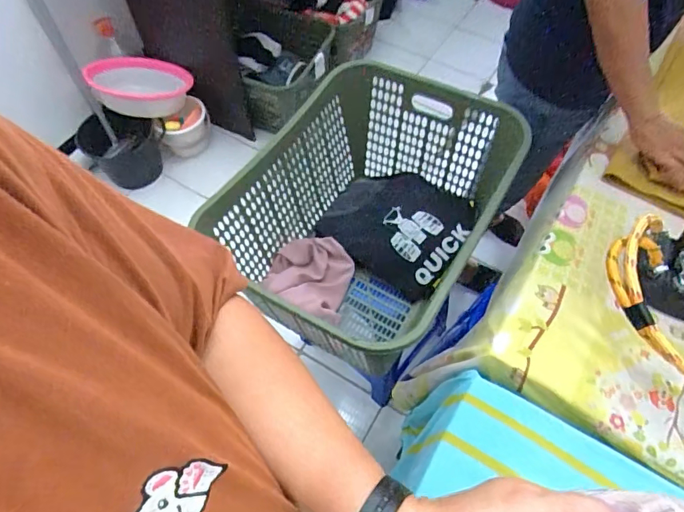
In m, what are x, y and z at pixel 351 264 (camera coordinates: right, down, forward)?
(0.021, 0.020, 1.012)

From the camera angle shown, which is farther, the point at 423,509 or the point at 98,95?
the point at 98,95

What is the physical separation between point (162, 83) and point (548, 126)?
4.511 ft

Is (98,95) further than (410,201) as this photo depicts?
Yes

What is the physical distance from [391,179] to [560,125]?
0.39 metres

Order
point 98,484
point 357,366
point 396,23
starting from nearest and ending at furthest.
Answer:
point 98,484 → point 357,366 → point 396,23

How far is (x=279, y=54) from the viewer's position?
1.78m

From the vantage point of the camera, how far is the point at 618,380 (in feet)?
1.90

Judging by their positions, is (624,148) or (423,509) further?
(624,148)

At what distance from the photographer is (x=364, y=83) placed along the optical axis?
100.1 centimetres

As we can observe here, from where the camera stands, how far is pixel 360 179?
1.14m

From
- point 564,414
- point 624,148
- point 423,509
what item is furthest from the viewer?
point 624,148

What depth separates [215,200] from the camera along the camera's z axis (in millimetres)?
771

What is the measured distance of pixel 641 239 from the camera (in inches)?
22.93

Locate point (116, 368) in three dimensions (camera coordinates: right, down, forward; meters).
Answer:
(-0.090, 0.045, 0.181)

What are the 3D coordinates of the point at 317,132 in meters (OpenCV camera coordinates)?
(-0.054, -0.268, 0.975)

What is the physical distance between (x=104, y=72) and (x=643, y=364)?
1901 mm

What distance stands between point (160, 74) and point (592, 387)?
1.73 metres

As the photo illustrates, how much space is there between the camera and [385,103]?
3.293 feet

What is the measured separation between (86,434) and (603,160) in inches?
33.90

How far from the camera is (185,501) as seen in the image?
19.6 cm

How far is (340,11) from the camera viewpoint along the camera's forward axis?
5.953 ft

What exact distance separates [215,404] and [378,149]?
36.80 inches
